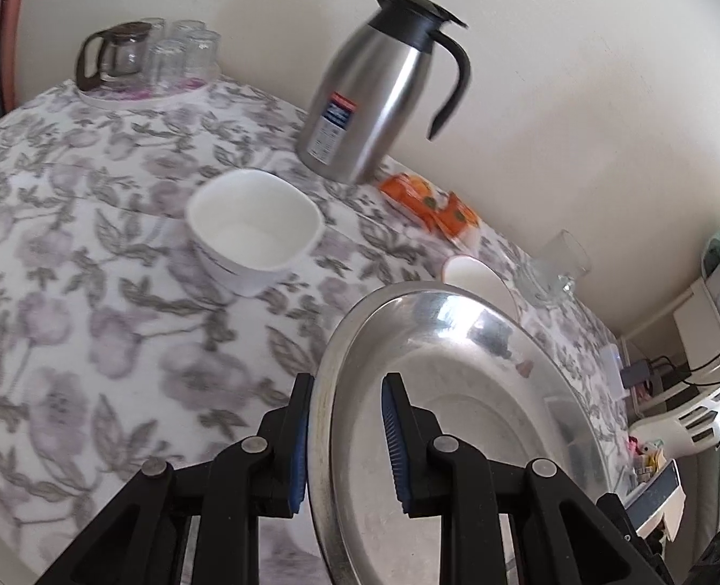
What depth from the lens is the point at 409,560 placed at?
11.2 cm

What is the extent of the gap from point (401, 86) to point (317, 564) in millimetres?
487

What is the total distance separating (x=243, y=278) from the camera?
25.1 centimetres

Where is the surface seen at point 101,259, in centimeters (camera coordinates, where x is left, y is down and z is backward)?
(23.8, -3.2, -23.4)

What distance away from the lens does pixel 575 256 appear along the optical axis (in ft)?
1.37

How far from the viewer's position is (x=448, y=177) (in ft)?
1.87

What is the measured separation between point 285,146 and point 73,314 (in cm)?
35.8

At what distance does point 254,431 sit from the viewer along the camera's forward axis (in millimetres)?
227

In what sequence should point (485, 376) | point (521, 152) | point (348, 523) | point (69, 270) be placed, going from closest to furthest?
1. point (348, 523)
2. point (485, 376)
3. point (69, 270)
4. point (521, 152)

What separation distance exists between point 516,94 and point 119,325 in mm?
610

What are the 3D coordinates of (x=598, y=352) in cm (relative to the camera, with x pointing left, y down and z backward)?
(-49.0, 11.8, -53.7)

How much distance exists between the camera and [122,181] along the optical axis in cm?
28.2

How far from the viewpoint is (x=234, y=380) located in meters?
0.24

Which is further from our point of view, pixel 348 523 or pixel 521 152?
pixel 521 152

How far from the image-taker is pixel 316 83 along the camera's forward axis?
50.1 cm

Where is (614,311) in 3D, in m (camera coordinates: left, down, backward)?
(-0.629, 0.042, -0.633)

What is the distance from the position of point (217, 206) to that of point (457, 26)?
44.9 centimetres

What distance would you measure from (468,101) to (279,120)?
12.28 inches

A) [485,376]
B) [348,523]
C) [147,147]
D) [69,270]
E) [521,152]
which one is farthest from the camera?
[521,152]

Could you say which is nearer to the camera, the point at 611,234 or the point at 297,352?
the point at 297,352

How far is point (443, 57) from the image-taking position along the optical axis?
41.6cm

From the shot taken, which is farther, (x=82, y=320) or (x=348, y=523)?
(x=82, y=320)

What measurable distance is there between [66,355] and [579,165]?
2.438 ft
